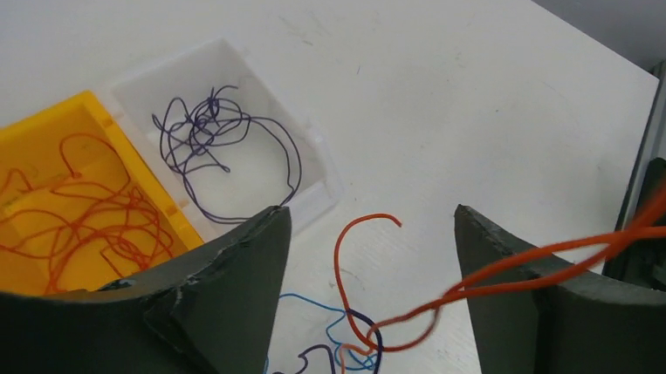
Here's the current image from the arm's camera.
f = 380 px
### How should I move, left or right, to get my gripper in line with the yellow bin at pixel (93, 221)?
Left.

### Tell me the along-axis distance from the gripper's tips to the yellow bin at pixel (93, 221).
Roughly 8.7 centimetres.

